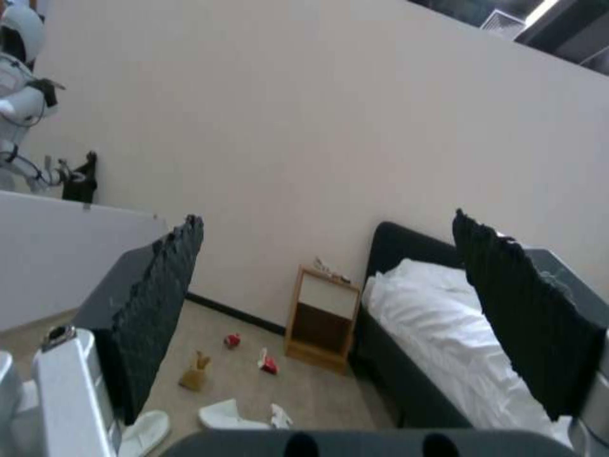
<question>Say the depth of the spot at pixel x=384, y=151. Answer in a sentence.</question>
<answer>The z-distance from the camera to the spot at pixel x=384, y=151 is 236.5 centimeters.</answer>
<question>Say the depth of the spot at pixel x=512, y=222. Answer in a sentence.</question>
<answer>The z-distance from the camera to the spot at pixel x=512, y=222 is 240.6 centimeters.</answer>
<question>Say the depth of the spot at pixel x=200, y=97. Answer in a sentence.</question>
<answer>The z-distance from the camera to the spot at pixel x=200, y=97 is 234.3 centimeters.</answer>
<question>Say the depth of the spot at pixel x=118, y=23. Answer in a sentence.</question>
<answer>The z-distance from the camera to the spot at pixel x=118, y=23 is 232.6 centimeters.</answer>
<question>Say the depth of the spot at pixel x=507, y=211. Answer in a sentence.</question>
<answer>The z-distance from the camera to the spot at pixel x=507, y=211 is 240.0 centimeters.</answer>
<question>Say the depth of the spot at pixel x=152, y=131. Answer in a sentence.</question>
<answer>The z-distance from the camera to the spot at pixel x=152, y=131 is 234.3 centimeters.</answer>
